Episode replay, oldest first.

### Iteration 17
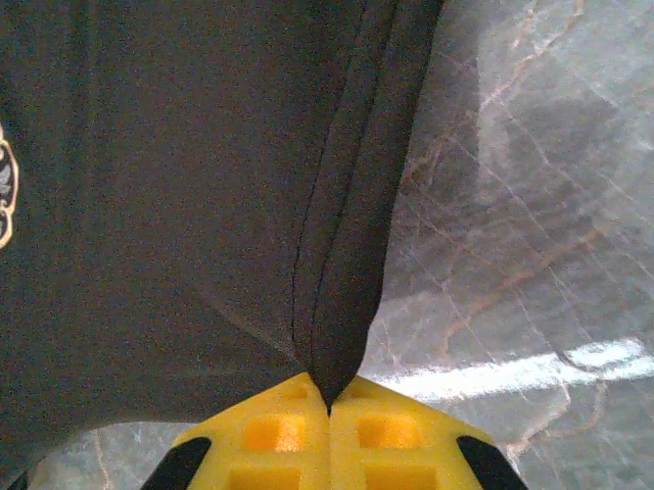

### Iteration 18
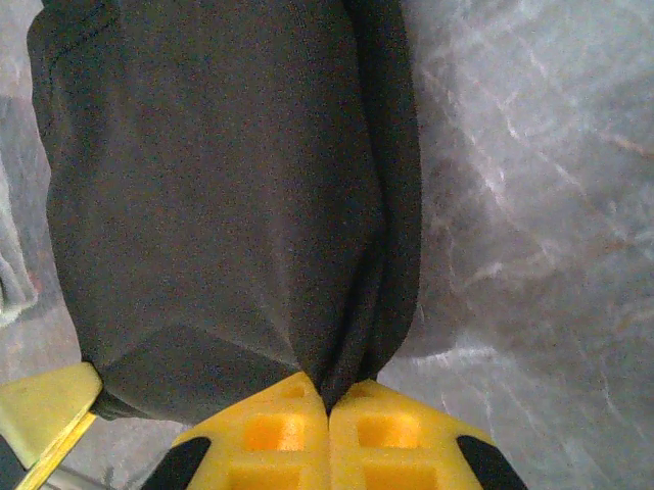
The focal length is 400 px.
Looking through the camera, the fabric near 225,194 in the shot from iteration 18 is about 13 cm away.
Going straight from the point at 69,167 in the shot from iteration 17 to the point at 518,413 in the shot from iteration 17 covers 24 cm.
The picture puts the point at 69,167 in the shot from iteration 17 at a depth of 21 cm.
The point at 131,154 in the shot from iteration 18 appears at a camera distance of 16 cm.
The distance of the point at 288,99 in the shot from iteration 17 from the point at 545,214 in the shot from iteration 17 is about 9 cm.
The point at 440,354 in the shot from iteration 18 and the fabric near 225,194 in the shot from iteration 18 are 8 cm apart.
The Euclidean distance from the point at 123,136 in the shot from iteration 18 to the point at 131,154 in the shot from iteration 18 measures 1 cm.
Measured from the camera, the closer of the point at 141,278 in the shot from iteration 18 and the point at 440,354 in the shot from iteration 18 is the point at 440,354 in the shot from iteration 18.
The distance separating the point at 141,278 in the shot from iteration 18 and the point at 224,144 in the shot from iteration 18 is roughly 8 cm.
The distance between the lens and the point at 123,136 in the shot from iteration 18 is 16 cm.
